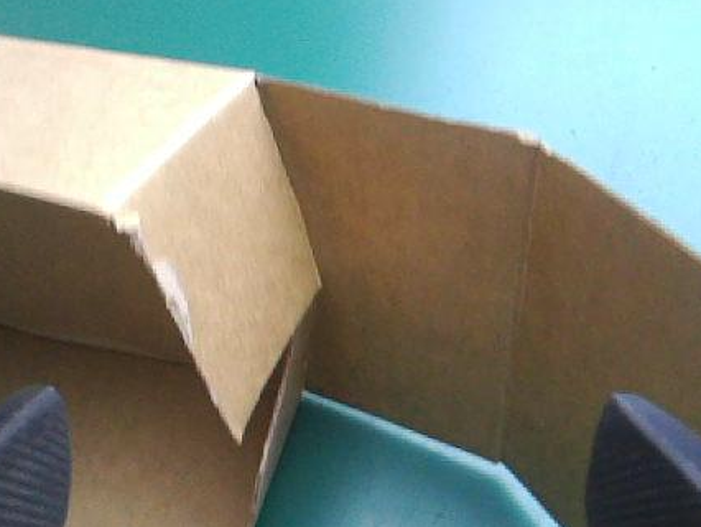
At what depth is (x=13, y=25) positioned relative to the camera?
0.641 m

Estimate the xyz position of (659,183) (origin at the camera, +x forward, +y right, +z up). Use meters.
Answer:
(0.494, 0.184, 0.048)

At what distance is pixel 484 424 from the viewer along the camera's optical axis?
367 millimetres

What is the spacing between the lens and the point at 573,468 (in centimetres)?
33.1

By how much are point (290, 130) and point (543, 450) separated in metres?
0.171

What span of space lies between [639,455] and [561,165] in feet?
0.528

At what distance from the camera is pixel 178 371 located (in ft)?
1.387

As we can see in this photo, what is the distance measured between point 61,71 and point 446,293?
162 mm

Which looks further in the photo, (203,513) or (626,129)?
(626,129)

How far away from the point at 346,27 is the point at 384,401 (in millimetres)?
339

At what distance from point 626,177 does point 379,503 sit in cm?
25.5

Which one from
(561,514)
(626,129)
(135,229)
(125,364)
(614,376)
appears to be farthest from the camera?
(626,129)

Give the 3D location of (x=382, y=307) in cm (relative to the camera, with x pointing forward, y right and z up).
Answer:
(33.6, 1.3, -1.8)

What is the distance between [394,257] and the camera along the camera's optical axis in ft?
1.023

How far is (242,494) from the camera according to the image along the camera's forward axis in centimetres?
37.9

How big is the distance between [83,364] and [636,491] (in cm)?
36.6

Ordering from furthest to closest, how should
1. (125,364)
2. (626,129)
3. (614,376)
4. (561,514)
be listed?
(626,129) → (125,364) → (561,514) → (614,376)

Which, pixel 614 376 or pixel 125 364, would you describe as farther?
pixel 125 364

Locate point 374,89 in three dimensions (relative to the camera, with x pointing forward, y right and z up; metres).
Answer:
(0.567, 0.017, 0.122)

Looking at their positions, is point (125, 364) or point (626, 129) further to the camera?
point (626, 129)

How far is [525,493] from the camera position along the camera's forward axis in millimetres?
376

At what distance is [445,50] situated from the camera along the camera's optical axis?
1.941 feet

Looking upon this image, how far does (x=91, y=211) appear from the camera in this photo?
0.742ft
